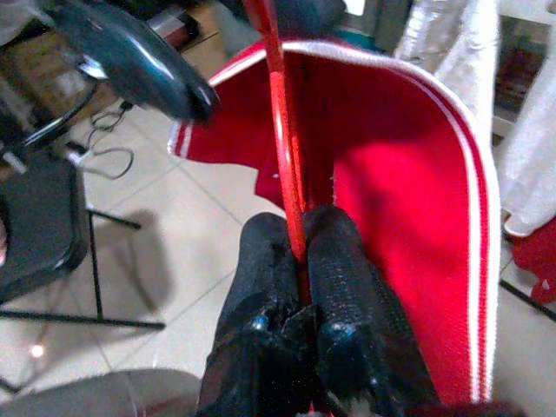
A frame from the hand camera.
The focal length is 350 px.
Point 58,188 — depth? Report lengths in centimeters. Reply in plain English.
The picture puts point 58,188 at a depth of 87 centimeters.

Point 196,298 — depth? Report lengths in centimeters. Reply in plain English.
The picture puts point 196,298 at a depth of 101 centimeters.

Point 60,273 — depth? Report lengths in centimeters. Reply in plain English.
The picture puts point 60,273 at a depth of 75 centimeters.

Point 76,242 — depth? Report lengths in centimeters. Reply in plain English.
The picture puts point 76,242 at a depth of 78 centimeters.

